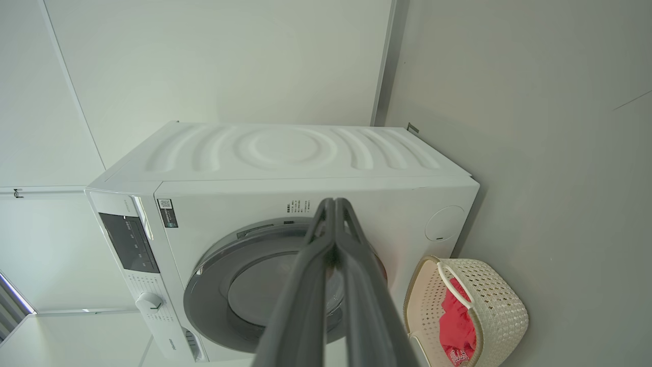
Give the depth of pixel (80, 219) relative to the camera. [cm] Leave out the unit.
115.0

Let me know the depth of pixel (102, 274). [cm] Leave out the unit.
133.1

does pixel (173, 317) sit further than 100 cm away from the lens
no

what depth is pixel (211, 28) at
[cm] Leave out the unit.
78.6

What's the depth of pixel (316, 120) in this frame? [cm] Leave out the unit.
99.7

Give the depth of pixel (241, 345) relative to the camera. [cm] Leave out the unit.
65.4

If I'm looking through this camera, how far away is pixel (236, 282)? [cm] Leave out the unit.
56.4

